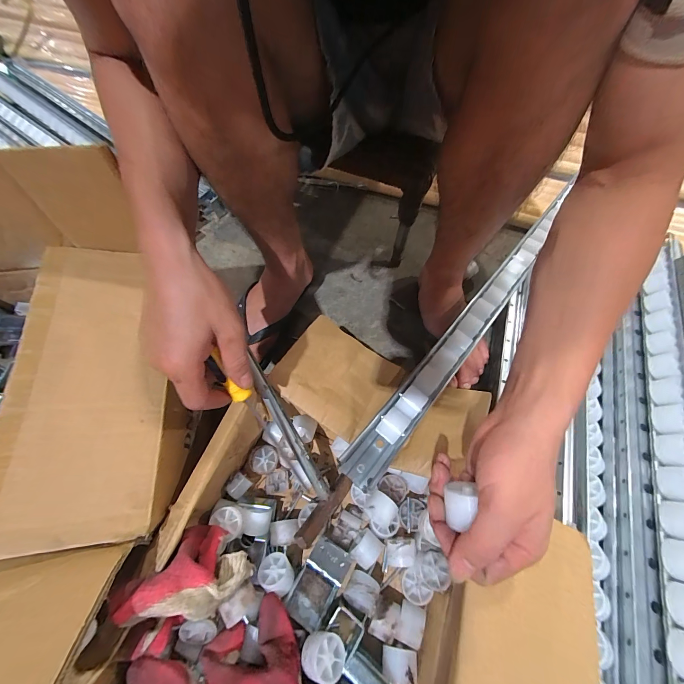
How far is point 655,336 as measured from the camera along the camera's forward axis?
41.2cm

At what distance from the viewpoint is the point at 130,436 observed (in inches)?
12.01

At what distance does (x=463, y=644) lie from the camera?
239 millimetres

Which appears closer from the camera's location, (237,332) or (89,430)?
(237,332)

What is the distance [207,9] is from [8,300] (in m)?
0.464

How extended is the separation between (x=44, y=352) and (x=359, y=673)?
0.439 meters

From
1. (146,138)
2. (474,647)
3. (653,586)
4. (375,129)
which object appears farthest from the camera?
(375,129)

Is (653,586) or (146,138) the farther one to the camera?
(653,586)

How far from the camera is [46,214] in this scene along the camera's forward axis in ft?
1.055

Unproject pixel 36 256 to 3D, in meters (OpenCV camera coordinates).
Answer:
(-0.354, -0.100, 0.359)

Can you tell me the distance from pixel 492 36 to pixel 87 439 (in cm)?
46.8

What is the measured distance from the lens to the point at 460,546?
0.209m

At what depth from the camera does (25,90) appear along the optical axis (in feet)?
2.735

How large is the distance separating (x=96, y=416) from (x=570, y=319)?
443 millimetres

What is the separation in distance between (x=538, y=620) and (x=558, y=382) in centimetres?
20.6

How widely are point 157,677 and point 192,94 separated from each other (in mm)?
481

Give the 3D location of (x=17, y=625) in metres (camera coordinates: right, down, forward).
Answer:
(-0.233, 0.204, 0.222)

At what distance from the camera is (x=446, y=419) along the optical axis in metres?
0.373

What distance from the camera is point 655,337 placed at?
41.1 centimetres

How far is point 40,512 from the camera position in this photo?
0.264 m

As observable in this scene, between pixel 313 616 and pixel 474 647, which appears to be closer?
pixel 474 647

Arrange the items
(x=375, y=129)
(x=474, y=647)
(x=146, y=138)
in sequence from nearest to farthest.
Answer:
(x=474, y=647) < (x=146, y=138) < (x=375, y=129)

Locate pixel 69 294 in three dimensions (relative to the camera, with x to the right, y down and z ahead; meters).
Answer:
(-0.300, -0.052, 0.341)
